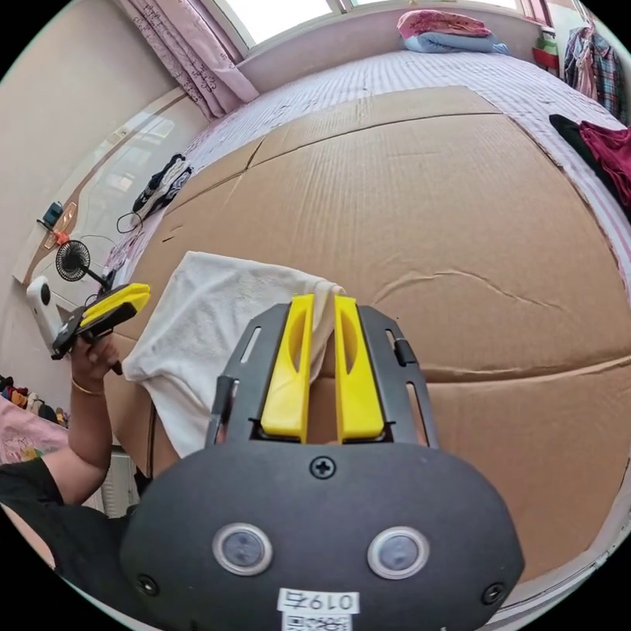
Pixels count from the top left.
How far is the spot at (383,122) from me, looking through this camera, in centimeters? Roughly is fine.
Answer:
approximately 46 cm
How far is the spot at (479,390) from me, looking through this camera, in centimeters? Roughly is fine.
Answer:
approximately 20 cm
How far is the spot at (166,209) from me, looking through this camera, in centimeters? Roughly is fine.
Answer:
approximately 112 cm
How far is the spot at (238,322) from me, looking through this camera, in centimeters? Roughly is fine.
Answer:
approximately 36 cm
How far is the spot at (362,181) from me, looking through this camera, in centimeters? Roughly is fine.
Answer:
approximately 40 cm
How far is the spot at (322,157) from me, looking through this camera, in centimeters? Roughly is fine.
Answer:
approximately 50 cm
